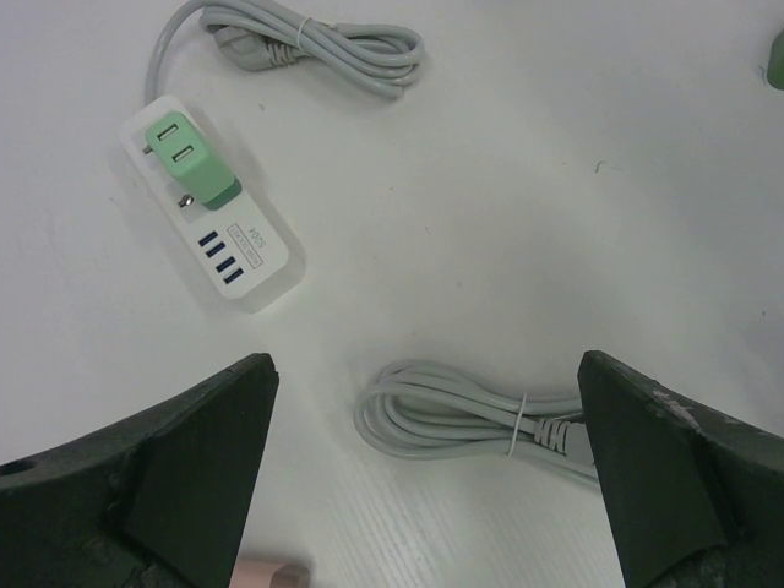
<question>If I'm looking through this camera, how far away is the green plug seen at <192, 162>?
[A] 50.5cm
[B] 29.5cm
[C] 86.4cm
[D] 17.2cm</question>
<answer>[B] 29.5cm</answer>
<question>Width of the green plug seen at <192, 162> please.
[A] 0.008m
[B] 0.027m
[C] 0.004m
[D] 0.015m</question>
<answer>[B] 0.027m</answer>
